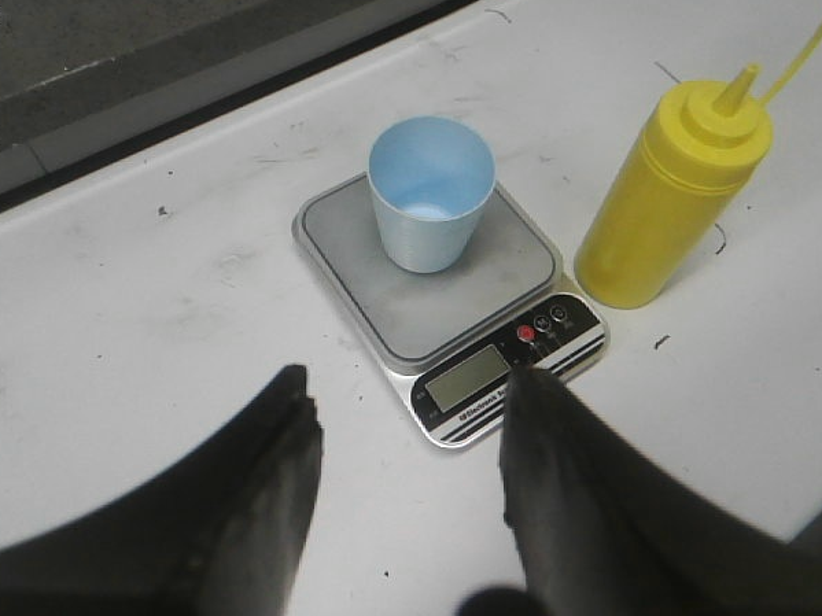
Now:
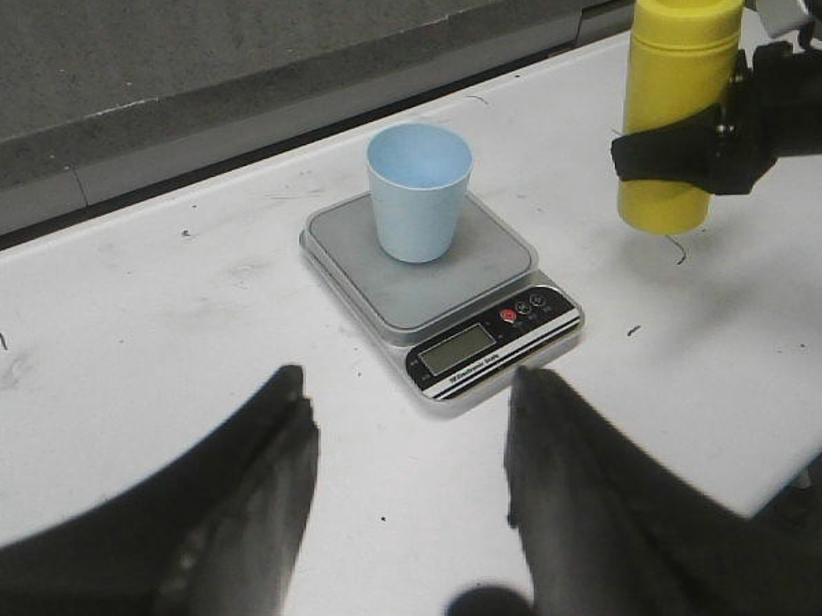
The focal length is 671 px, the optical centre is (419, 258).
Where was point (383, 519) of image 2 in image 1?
[386, 574]
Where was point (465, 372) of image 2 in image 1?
[477, 408]
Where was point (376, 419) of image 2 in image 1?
[379, 455]
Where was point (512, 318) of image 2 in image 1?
[529, 338]
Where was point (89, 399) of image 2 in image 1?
[69, 430]
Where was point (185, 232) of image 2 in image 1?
[162, 209]
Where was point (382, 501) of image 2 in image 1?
[385, 549]
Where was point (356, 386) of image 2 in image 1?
[357, 414]
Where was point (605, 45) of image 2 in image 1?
out of view
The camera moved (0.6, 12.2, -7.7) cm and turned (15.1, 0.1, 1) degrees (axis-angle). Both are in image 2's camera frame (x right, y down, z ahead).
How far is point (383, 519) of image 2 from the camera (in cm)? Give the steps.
In image 1: (386, 574)
Lens distortion: small
Corrected for the turn = (386, 574) rotated by (-15.1, -0.1, -1) degrees = (387, 828)
Disparity in y = 828 - 519 = 309 px
Pixels from centre = 828 - 258 = 570 px
Depth = (focal length * move down - pixels from centre * move ahead) / disparity = (671 * 12.2 - 570 * (-7.7)) / 309 = (8186.2 - (-4389)) / 309 = 12575.2 / 309 = 40.7 cm
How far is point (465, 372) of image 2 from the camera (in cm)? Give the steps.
In image 1: (477, 408)
Lens distortion: small
Corrected for the turn = (477, 408) rotated by (-15.1, -0.1, -1) degrees = (486, 609)
Disparity in y = 609 - 372 = 237 px
Pixels from centre = 609 - 258 = 351 px
Depth = (focal length * move down - pixels from centre * move ahead) / disparity = (671 * 12.2 - 351 * (-7.7)) / 237 = (8186.2 - (-2702.7)) / 237 = 10888.9 / 237 = 45.9 cm
